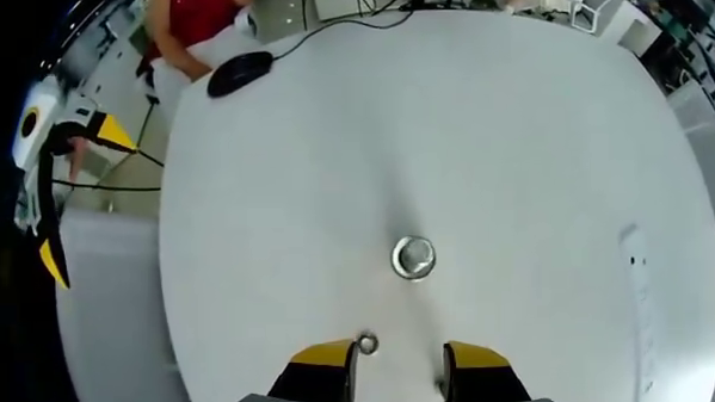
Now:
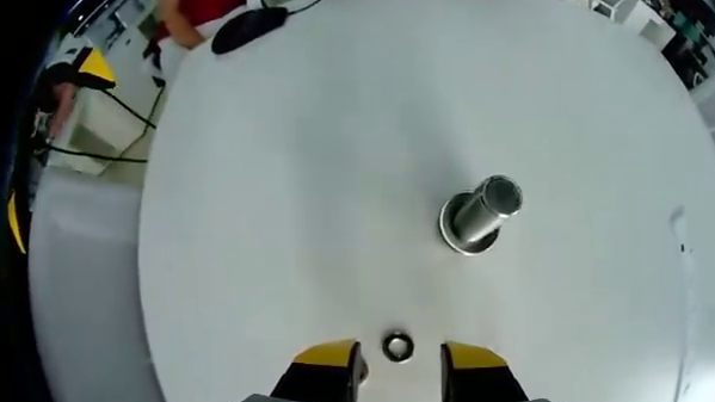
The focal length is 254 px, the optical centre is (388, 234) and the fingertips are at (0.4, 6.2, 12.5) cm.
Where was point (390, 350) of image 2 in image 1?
[362, 347]
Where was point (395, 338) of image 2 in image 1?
[365, 338]
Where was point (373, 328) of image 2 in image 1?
[352, 329]
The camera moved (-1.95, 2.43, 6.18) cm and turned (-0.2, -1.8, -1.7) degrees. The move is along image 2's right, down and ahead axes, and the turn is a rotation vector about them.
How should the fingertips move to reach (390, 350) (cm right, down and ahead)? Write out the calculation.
Match in image 1: (362, 347)
Lens distortion: too large to triangulate
Estimated depth ≈ 14.4 cm
Right of the camera ≈ 0.1 cm
Down from the camera ≈ 7.1 cm
From the fingertips = (right, down, depth) - fingertips = (0.1, 7.1, 14.4) - (0.4, 6.2, 12.5) = (-0.3, 0.9, 1.9) cm
Between the fingers? no
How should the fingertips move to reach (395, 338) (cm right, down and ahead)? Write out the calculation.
Match in image 1: (365, 338)
Lens distortion: too large to triangulate
Estimated depth ≈ 14.4 cm
Right of the camera ≈ 0.4 cm
Down from the camera ≈ 6.2 cm
From the fingertips = (right, down, depth) - fingertips = (0.4, 6.2, 14.4) - (0.4, 6.2, 12.5) = (0.0, 0.0, 1.9) cm
Between the fingers? no
